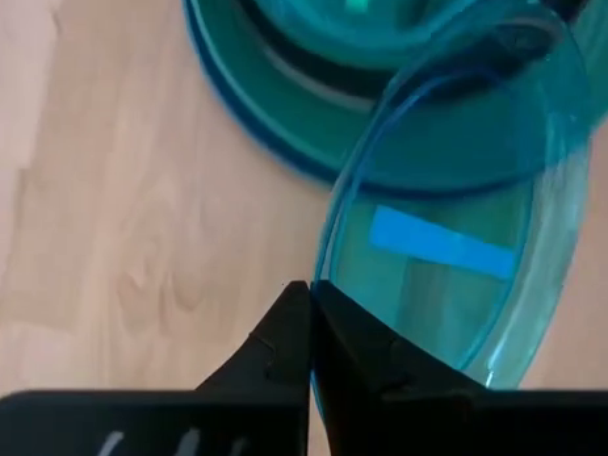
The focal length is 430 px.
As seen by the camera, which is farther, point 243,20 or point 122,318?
point 122,318

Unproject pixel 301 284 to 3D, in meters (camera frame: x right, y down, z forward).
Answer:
(-0.001, 0.014, 0.104)

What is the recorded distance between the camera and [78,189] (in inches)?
9.41

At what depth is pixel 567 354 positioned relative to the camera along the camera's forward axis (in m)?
0.266

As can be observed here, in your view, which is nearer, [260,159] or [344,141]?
[344,141]

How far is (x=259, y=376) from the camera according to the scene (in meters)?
0.060

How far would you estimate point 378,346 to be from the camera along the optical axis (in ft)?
0.232

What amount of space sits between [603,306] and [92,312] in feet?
0.997

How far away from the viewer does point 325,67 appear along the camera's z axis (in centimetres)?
21.0

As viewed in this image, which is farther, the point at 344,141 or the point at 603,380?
the point at 603,380

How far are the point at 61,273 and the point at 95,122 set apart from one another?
91 mm

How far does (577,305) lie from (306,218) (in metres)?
0.171

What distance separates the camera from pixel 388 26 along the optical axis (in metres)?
0.220

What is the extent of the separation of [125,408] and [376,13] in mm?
232

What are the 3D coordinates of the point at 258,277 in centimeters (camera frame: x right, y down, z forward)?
(-2.7, 2.9, 24.8)

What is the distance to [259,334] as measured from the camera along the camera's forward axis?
0.242 feet

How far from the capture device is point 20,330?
0.233m

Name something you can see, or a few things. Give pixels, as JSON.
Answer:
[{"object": "small cyan translucent plate", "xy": [460, 241]}]
